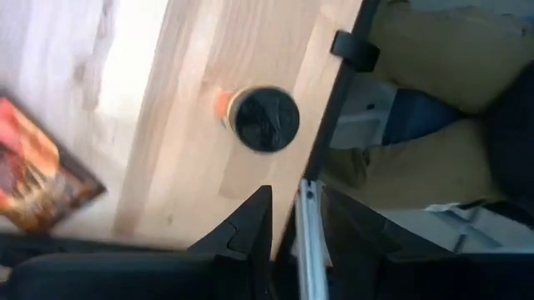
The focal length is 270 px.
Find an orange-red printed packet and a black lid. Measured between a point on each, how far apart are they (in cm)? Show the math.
Orange-red printed packet: at (48, 186), depth ≈ 24.2 cm
Black lid: at (268, 117), depth ≈ 17.2 cm
Difference in the image plane ≈ 20.6 cm
Depth difference = 24.2 - 17.2 = 7.0 cm
Straight-line distance = √(difference in the image plane² + depth difference²) = √(20.6² + 7.0²) = 21.8 cm
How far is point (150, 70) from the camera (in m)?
0.247
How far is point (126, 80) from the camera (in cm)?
24.3
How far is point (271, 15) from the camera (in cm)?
26.4
